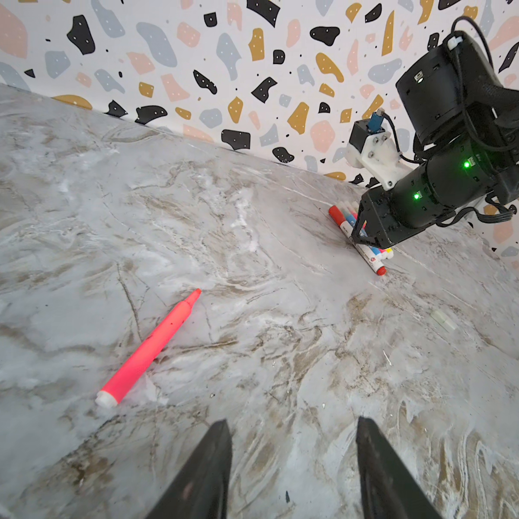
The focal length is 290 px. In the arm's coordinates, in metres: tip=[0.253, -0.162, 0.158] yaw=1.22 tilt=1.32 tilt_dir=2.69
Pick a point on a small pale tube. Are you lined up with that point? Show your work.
Small pale tube: pixel (443, 321)
Spot straight below the gripper: below the picture
Offset right in the picture ≈ 0.302 m
Offset up in the picture ≈ 0.243 m
Picture right, in the arm's axes = (cos(yaw), sin(yaw)) = (cos(1.22), sin(1.22)) = (0.344, 0.939)
Picture up, in the arm's axes = (-sin(yaw), cos(yaw)) = (-0.939, 0.344)
Move = offset right · picture right + offset up · picture up = 0.302 · (0.344, 0.939) + 0.243 · (-0.939, 0.344) = (-0.124, 0.367) m
New position = tip + move = (0.253, -0.162) + (-0.124, 0.367) = (0.129, 0.205) m
Distance to move = √((-0.124)² + 0.367²) = 0.387 m
Lined up (within 0.02 m)? 0.387 ≥ 0.02, so no
